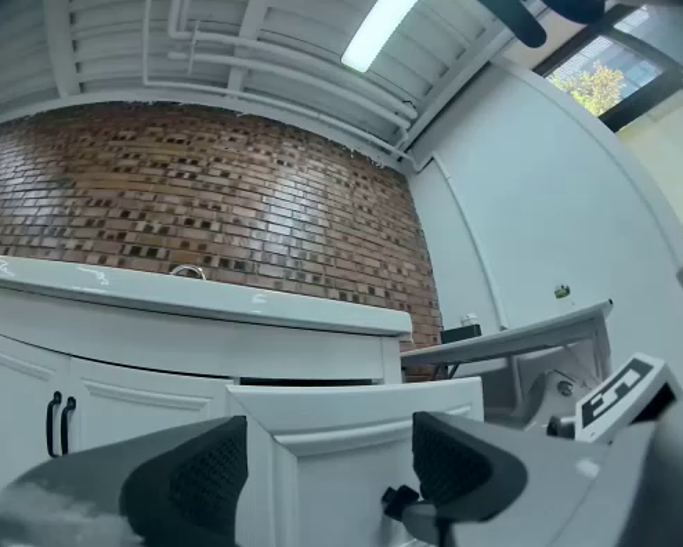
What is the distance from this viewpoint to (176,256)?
728 millimetres

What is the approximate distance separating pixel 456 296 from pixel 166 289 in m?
1.359

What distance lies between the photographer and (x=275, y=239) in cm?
97.0

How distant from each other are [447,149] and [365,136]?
665 millimetres

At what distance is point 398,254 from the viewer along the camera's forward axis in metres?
1.306

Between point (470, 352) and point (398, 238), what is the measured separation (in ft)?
3.119

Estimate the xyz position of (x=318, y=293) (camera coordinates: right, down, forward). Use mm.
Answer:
(-103, 90, 937)

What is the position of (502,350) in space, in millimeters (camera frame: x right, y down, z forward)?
(472, 205, 503)

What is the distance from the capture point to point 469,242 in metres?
1.205

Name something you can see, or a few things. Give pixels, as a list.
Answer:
- knob [398, 503]

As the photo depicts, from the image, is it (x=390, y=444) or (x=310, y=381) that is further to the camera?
(x=310, y=381)

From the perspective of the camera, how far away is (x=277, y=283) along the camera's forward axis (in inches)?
34.29

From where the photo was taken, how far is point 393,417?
15.5cm

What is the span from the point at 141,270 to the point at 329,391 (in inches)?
37.08

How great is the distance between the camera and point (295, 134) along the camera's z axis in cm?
147.4

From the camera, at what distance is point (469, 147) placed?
1296 millimetres

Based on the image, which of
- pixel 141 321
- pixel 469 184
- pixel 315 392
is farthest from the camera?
pixel 469 184

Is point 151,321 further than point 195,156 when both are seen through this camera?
No
